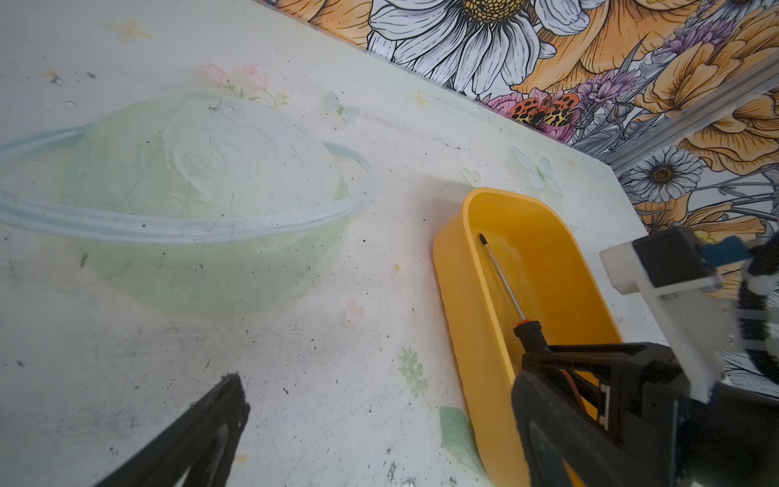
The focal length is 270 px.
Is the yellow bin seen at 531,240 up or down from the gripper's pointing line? Down
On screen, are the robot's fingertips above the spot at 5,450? Yes
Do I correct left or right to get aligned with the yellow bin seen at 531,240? Right
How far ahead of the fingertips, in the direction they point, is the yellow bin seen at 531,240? 8.8 inches
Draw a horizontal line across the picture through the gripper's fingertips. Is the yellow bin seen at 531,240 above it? Yes
